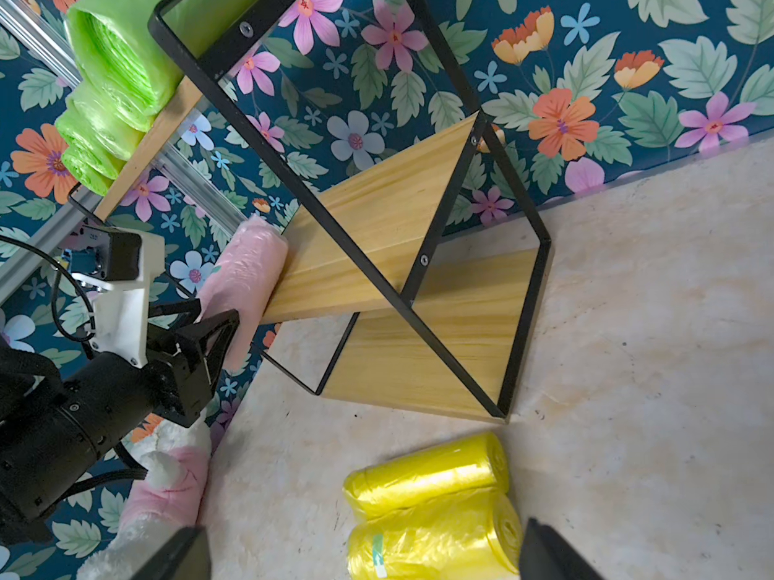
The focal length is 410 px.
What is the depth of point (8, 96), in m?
0.622
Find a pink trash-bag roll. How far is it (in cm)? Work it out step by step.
Location: (249, 268)
Edges: (206, 278), (266, 303)
Size in pixels = √((266 − 206)² + (303 − 278)²) = 65 px
Actual size ≈ 6.4 cm
Depth = focal length × actual size ÷ size in pixels = 410 × 6.4 ÷ 65 = 40.4 cm
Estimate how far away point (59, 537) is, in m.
0.610
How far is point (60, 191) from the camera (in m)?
0.656
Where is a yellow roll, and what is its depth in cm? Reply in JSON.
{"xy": [467, 464], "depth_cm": 32.7}
